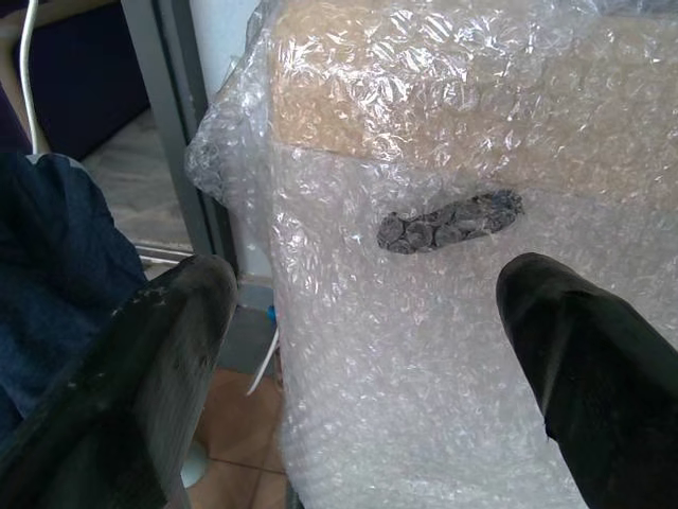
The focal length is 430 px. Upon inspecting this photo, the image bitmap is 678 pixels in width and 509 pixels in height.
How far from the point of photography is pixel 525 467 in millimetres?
229

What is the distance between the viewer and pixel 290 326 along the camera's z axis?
22.5 centimetres

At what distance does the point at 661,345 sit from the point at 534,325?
2.2 centimetres

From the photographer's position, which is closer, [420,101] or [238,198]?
[420,101]

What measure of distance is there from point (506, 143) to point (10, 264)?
0.926ft

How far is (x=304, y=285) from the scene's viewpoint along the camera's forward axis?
20.1cm

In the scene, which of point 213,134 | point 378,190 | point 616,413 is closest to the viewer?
point 616,413

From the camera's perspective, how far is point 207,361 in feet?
0.28

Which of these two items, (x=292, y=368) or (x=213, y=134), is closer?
(x=213, y=134)

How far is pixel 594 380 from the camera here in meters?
0.07

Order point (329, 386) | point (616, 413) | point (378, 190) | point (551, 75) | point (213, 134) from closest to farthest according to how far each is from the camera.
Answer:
point (616, 413)
point (551, 75)
point (378, 190)
point (213, 134)
point (329, 386)

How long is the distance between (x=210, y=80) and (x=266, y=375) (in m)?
0.61

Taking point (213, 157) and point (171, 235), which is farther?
point (171, 235)

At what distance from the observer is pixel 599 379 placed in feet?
0.21

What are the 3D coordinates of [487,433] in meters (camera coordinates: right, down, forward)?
(0.077, 0.095, 0.222)

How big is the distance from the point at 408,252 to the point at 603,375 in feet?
0.36

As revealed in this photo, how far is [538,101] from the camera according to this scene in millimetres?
136

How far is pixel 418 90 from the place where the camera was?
0.14 metres

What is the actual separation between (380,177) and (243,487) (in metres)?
0.85

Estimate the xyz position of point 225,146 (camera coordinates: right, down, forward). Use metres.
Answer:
(-0.052, -0.048, 0.194)

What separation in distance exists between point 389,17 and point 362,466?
255mm

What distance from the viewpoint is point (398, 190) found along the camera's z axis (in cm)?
16.2

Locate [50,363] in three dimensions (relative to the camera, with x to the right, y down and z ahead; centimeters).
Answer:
(-16.0, 6.1, 23.3)
